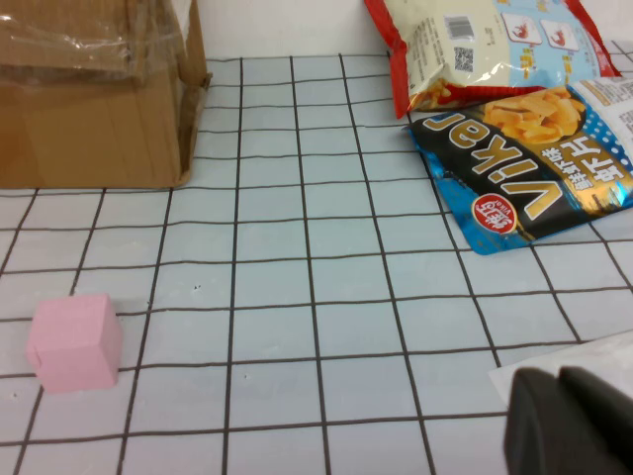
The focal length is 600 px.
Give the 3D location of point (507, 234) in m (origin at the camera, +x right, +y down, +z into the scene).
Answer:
(0.130, -0.012, 0.405)

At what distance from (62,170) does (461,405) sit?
311 mm

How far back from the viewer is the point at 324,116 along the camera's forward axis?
0.528 m

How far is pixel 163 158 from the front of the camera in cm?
42.4

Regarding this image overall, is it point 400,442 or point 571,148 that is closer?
point 400,442

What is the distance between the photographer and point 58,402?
0.316m

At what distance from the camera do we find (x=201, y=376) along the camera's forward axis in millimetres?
330

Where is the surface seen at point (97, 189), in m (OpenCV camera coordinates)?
(-0.159, -0.046, 0.442)

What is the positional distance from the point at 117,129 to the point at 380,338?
221 millimetres

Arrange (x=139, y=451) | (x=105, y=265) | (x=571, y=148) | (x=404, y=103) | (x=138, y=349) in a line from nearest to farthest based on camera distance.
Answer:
(x=139, y=451), (x=138, y=349), (x=105, y=265), (x=571, y=148), (x=404, y=103)

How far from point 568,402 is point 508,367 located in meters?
0.258

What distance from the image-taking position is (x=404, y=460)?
0.301 m

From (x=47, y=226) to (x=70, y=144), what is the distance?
58mm

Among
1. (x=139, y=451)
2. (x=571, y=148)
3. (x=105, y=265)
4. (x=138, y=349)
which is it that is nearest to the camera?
(x=139, y=451)

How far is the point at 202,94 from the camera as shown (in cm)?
52.3

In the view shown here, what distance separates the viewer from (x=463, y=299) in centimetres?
38.0

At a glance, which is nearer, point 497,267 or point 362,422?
point 362,422

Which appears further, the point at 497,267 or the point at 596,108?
the point at 596,108

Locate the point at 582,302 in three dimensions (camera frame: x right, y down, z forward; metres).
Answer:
(0.169, 0.032, 0.383)

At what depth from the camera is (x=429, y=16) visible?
1.658 feet

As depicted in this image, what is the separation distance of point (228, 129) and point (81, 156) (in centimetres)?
13.0

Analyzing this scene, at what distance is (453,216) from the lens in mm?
435

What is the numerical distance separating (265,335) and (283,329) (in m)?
0.012
